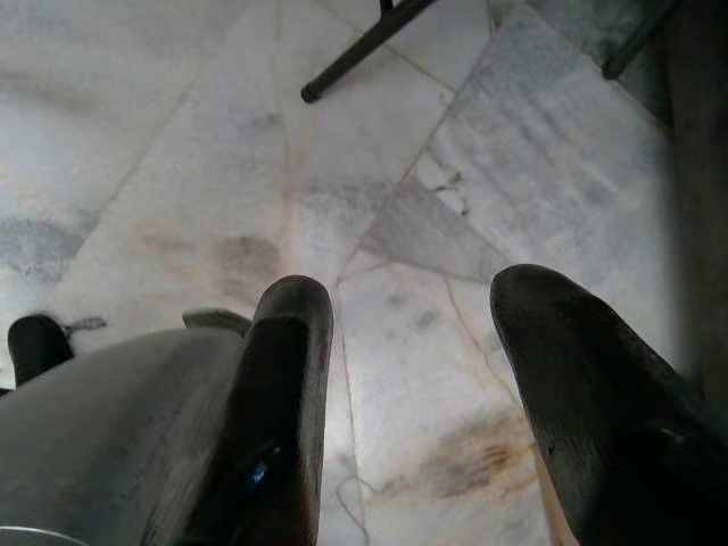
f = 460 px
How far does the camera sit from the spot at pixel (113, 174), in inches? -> 24.6 in
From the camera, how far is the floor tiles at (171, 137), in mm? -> 627 mm
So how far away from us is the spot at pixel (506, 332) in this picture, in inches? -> 3.7 in
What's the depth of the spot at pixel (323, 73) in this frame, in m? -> 0.587 m
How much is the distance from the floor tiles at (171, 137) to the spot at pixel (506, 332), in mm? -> 639 mm
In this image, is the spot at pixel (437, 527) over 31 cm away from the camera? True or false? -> true
